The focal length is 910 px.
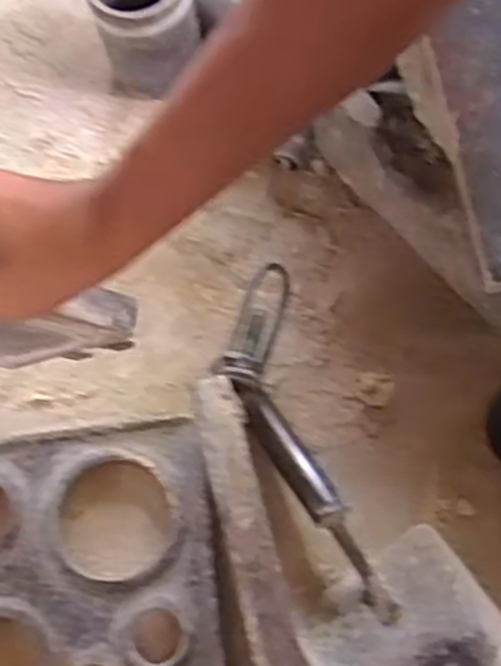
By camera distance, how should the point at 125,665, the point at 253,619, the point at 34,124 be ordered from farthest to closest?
the point at 34,124, the point at 125,665, the point at 253,619

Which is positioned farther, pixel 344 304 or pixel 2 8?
pixel 2 8

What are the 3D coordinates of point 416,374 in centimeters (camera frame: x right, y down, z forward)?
(11.6, 2.8, 63.9)

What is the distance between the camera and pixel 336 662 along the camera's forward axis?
0.56 m

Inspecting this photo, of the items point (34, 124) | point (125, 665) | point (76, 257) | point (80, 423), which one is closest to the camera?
point (76, 257)

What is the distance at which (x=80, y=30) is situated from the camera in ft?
2.41

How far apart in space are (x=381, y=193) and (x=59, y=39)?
0.31 m

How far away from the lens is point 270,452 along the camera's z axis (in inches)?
23.67

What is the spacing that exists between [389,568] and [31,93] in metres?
0.45

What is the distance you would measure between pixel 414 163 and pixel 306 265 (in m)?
0.11

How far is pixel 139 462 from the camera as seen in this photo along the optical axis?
61.3 cm

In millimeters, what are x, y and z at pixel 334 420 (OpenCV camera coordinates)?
(58, 59, 634)

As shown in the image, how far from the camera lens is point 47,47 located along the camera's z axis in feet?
2.42

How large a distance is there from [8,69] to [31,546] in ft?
1.25

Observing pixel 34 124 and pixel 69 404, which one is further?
pixel 34 124

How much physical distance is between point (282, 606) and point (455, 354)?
0.23 meters

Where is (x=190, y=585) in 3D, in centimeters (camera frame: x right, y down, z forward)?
(-3.8, 15.7, 58.6)

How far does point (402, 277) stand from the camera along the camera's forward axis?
660mm

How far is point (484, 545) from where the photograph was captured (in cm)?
60.0

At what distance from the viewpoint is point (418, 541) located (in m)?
0.60

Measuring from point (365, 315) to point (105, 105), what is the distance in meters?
0.27

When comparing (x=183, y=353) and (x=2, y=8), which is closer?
(x=183, y=353)

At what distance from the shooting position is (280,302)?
2.172ft
